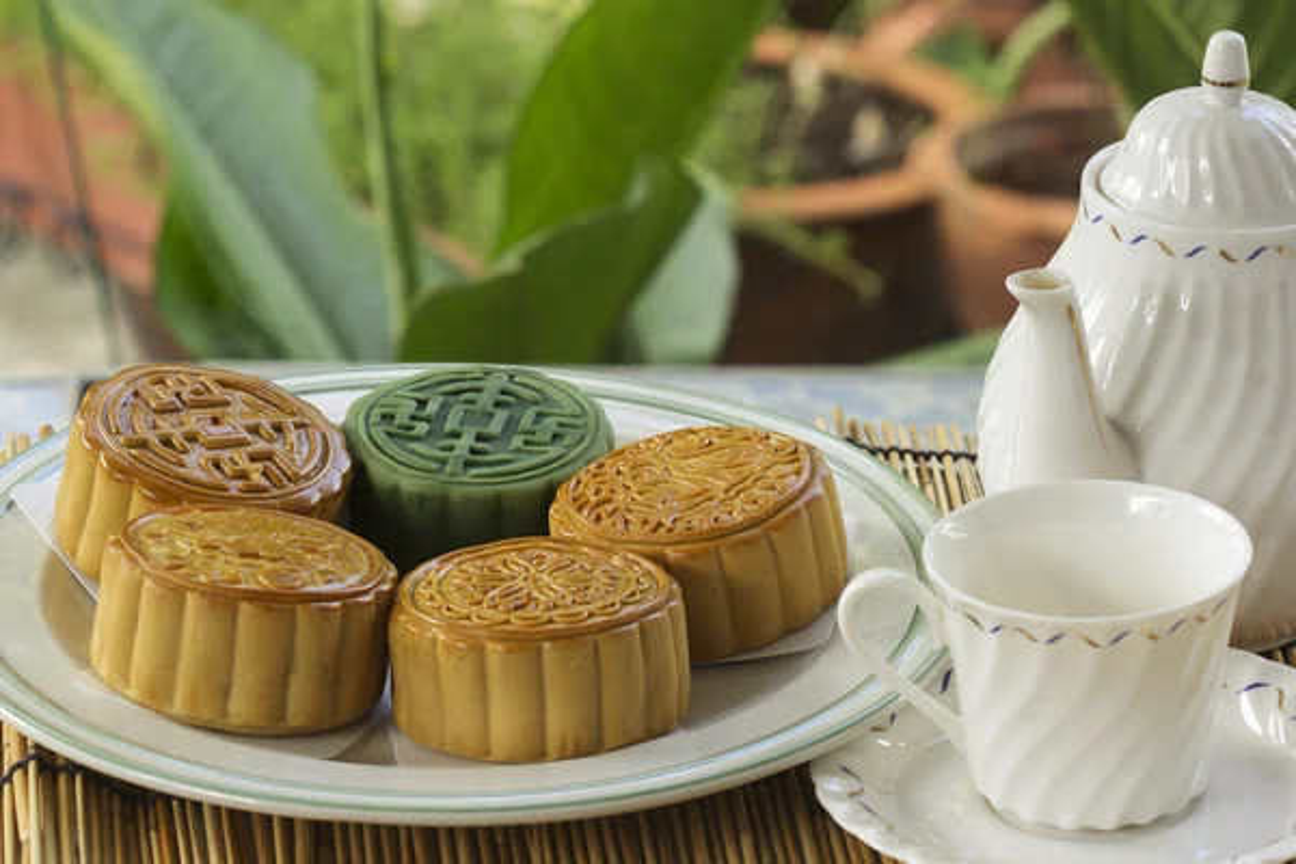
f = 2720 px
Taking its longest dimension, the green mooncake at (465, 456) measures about 7.1 centimetres.
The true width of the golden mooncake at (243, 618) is 6.7 centimetres.
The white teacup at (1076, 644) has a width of 7.6 centimetres.
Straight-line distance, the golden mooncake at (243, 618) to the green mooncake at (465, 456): 11.2 centimetres.
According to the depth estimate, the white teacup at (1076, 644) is 57.8 centimetres from the camera.
